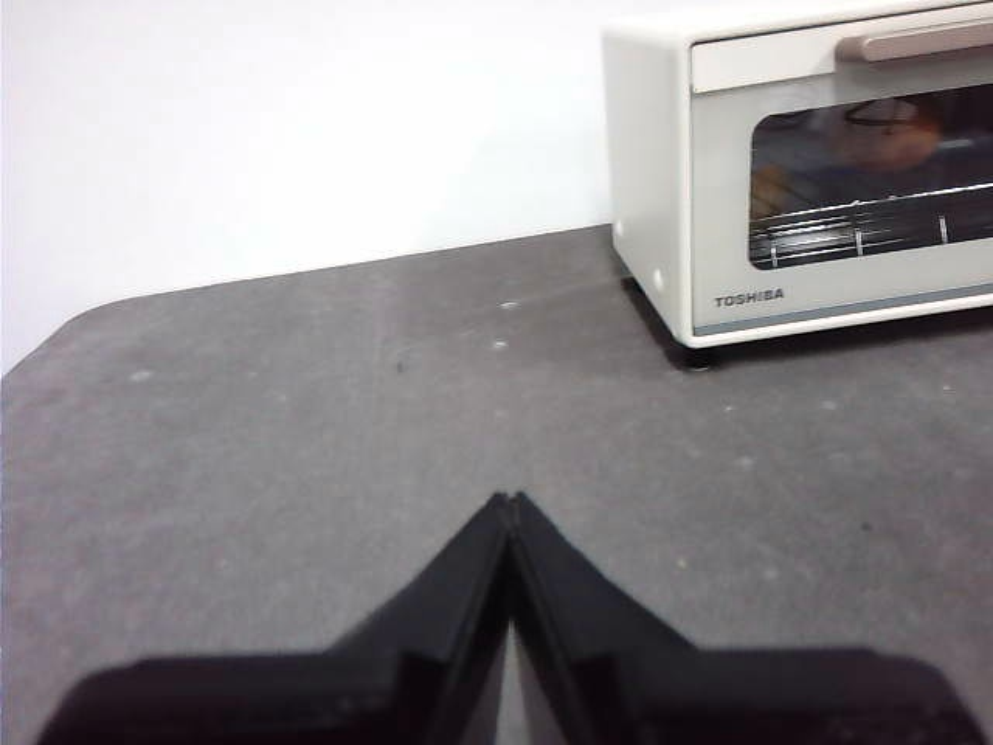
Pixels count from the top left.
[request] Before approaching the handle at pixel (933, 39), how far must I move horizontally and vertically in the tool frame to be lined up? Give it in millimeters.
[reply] Right 198 mm, then up 102 mm.
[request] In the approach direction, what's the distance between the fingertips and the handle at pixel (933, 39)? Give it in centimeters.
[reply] 26.0 cm.
